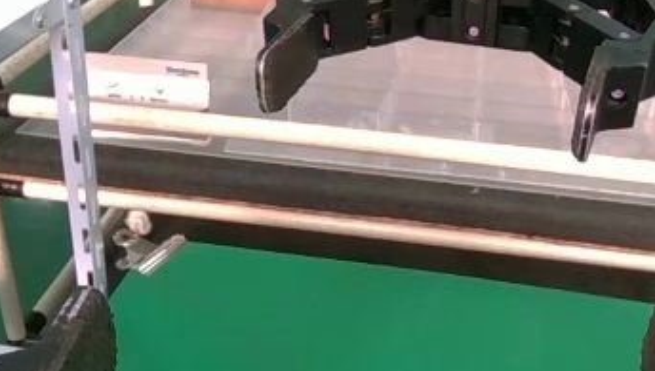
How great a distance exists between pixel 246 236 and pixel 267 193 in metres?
0.07

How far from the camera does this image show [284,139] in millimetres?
1005

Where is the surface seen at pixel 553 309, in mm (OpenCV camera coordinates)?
(213, 118, 772)

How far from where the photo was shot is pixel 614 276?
97.2 centimetres

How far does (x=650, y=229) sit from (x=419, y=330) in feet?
1.21

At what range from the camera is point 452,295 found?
78.5 centimetres

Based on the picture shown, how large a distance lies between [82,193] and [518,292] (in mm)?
418

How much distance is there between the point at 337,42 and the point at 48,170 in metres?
0.83

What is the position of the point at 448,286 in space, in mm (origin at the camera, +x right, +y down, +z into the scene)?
(117, 99, 798)

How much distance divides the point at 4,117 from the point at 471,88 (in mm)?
648

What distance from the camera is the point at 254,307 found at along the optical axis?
754 mm

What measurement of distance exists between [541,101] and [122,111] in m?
0.57

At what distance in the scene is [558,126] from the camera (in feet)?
3.65

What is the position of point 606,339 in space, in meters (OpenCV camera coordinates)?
(0.251, 0.140, 0.733)

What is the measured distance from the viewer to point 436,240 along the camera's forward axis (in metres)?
0.97

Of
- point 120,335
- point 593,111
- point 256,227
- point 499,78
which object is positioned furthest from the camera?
point 499,78

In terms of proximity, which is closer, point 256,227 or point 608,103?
point 608,103

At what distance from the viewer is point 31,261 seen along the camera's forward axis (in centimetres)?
201.6

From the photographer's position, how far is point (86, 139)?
0.73 meters

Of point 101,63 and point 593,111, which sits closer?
point 593,111

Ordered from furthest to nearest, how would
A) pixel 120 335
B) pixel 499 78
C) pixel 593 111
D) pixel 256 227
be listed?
1. pixel 499 78
2. pixel 256 227
3. pixel 120 335
4. pixel 593 111

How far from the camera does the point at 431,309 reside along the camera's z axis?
0.76 meters
